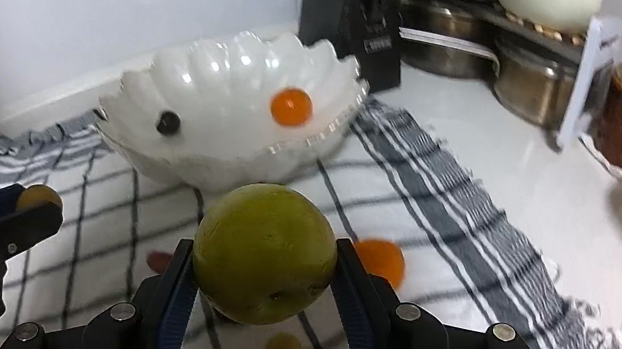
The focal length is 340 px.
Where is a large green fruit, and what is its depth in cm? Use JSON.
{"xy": [264, 253], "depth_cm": 9.4}
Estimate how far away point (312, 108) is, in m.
0.36
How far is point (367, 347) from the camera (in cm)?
7.0
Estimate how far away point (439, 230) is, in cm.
24.7
